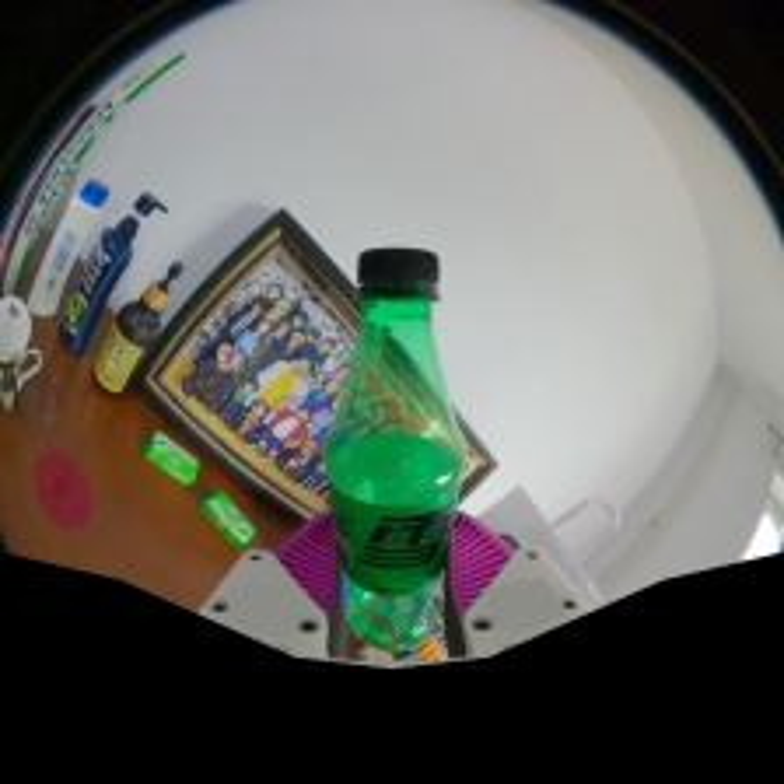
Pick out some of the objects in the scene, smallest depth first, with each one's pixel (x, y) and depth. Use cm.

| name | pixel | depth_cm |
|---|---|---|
| small green packet | [173, 460] | 32.5 |
| small green packet | [225, 516] | 34.6 |
| framed group photo | [253, 369] | 41.7 |

